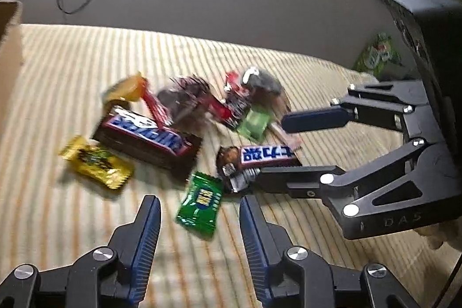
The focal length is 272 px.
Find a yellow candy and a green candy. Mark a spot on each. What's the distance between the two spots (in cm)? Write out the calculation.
Yellow candy: at (98, 161), depth ≈ 16.9 cm
Green candy: at (200, 203), depth ≈ 17.1 cm
Difference in the image plane ≈ 7.2 cm
Depth difference = 17.1 - 16.9 = 0.2 cm
Total distance = √(difference in the image plane² + depth difference²) = √(7.2² + 0.2²) = 7.2 cm
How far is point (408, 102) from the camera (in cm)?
15.0
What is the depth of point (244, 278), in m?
0.145
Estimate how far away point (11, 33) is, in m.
0.160
